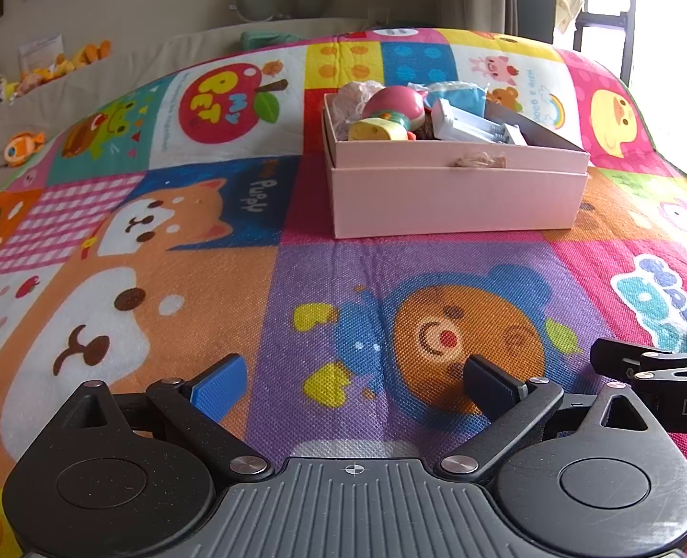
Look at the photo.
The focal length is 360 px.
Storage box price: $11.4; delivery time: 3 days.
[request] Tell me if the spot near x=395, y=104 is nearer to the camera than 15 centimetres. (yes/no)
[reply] No
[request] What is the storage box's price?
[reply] $11.4
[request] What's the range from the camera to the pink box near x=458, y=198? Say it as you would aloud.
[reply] Twenty-three centimetres
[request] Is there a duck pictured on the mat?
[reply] Yes, a yellow duck is pictured on the mat.
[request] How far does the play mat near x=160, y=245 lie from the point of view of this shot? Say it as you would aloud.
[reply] Twenty-four centimetres
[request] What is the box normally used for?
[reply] It is normally used for holding and storing things.
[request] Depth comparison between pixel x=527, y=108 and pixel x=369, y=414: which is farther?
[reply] Pixel x=527, y=108
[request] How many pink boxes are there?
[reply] Just one.
